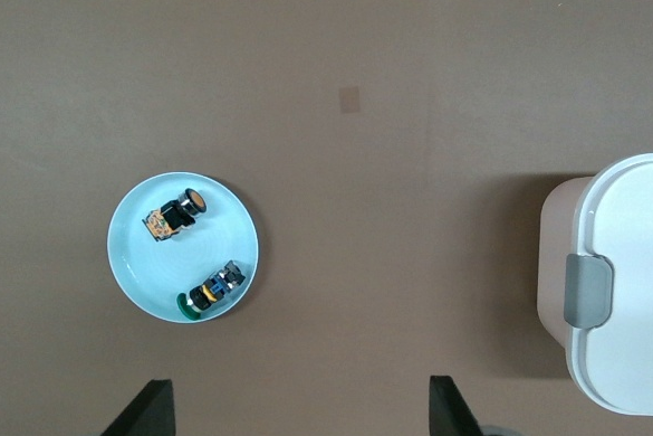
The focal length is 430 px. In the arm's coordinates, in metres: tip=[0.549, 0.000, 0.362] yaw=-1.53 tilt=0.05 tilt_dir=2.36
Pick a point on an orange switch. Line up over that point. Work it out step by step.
Orange switch: at (175, 216)
Where the gripper would land: (335, 235)
Error right in the picture ~ -0.184 m
Error up in the picture ~ 0.030 m
Picture right, in the arm's axes = (cos(yaw), sin(yaw)) = (cos(-1.53), sin(-1.53)) = (0.041, -0.999)
Picture up, in the arm's axes = (-sin(yaw), cos(yaw)) = (0.999, 0.041)
Move = error right * picture right + error up * picture up = -0.184 * (0.041, -0.999) + 0.030 * (0.999, 0.041) = (0.022, 0.185) m
Goal = tip + move = (0.549, 0.000) + (0.022, 0.185) = (0.571, 0.185) m
Distance to move = sqrt(0.022**2 + 0.185**2) = 0.186 m
Already lined up (within 0.02 m)? 0.186 >= 0.02, so no
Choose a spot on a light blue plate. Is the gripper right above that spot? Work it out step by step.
Light blue plate: at (147, 271)
Where the gripper would land: (335, 235)
Error right in the picture ~ -0.235 m
Error up in the picture ~ -0.042 m
Picture right, in the arm's axes = (cos(yaw), sin(yaw)) = (cos(-1.53), sin(-1.53)) = (0.041, -0.999)
Picture up, in the arm's axes = (-sin(yaw), cos(yaw)) = (0.999, 0.041)
Move = error right * picture right + error up * picture up = -0.235 * (0.041, -0.999) + (-0.042) * (0.999, 0.041) = (-0.052, 0.233) m
Goal = tip + move = (0.549, 0.000) + (-0.052, 0.233) = (0.497, 0.233) m
Distance to move = sqrt((-0.052)**2 + 0.233**2) = 0.239 m
Lined up (within 0.02 m)? 0.239 >= 0.02, so no
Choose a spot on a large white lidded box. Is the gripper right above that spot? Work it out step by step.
Large white lidded box: at (629, 284)
Where the gripper would land: (335, 235)
Error right in the picture ~ 0.258 m
Error up in the picture ~ -0.021 m
Picture right, in the arm's axes = (cos(yaw), sin(yaw)) = (cos(-1.53), sin(-1.53)) = (0.041, -0.999)
Picture up, in the arm's axes = (-sin(yaw), cos(yaw)) = (0.999, 0.041)
Move = error right * picture right + error up * picture up = 0.258 * (0.041, -0.999) + (-0.021) * (0.999, 0.041) = (-0.010, -0.259) m
Goal = tip + move = (0.549, 0.000) + (-0.010, -0.259) = (0.539, -0.259) m
Distance to move = sqrt((-0.010)**2 + (-0.259)**2) = 0.259 m
Lined up (within 0.02 m)? 0.259 >= 0.02, so no
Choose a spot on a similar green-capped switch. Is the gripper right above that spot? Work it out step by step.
Similar green-capped switch: at (212, 291)
Where the gripper would land: (335, 235)
Error right in the picture ~ -0.142 m
Error up in the picture ~ -0.058 m
Picture right, in the arm's axes = (cos(yaw), sin(yaw)) = (cos(-1.53), sin(-1.53)) = (0.041, -0.999)
Picture up, in the arm's axes = (-sin(yaw), cos(yaw)) = (0.999, 0.041)
Move = error right * picture right + error up * picture up = -0.142 * (0.041, -0.999) + (-0.058) * (0.999, 0.041) = (-0.064, 0.139) m
Goal = tip + move = (0.549, 0.000) + (-0.064, 0.139) = (0.485, 0.139) m
Distance to move = sqrt((-0.064)**2 + 0.139**2) = 0.153 m
Lined up (within 0.02 m)? 0.153 >= 0.02, so no
